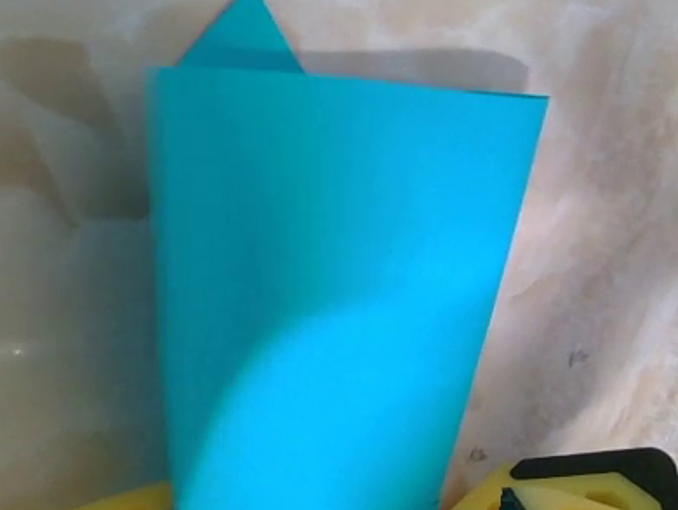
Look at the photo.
Can you tell me which is farther away, the surface at <517, 79> or the surface at <402, 242>? The surface at <517, 79> is further.
Guess how far the surface at <565, 117> is from the lens. (Unit: inches) About 6.0 inches.
Is the surface at <30, 77> in excess of 1.9 inches from the lens? (Y/N) Y.
Could you estimate how far the surface at <39, 220> is from the camera, in inches? About 3.0 inches from the camera.
Which one's further back, the surface at <511, 324> or the surface at <564, 61>? The more distant is the surface at <511, 324>.
how far is the surface at <511, 324> from the surface at <402, 242> in real life
(Unit: inches) Around 2.6 inches, point to point.
